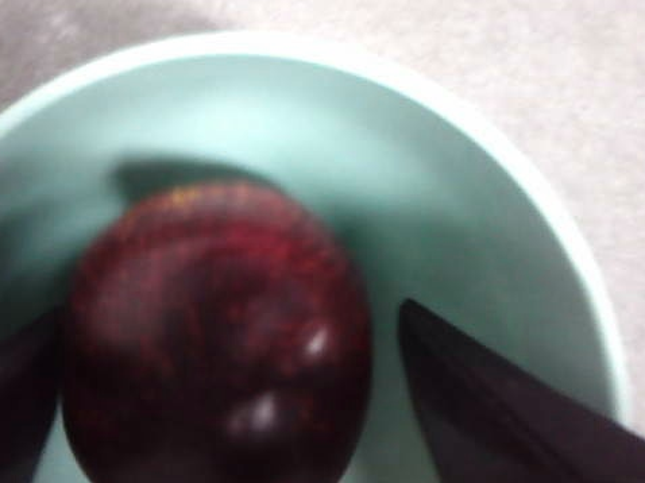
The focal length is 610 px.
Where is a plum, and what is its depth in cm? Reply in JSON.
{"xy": [216, 339], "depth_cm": 9.3}
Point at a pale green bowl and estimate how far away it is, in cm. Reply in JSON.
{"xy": [497, 200], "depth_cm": 10.9}
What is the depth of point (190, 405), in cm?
9.2
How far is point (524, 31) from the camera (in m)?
0.16
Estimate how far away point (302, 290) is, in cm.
9.8
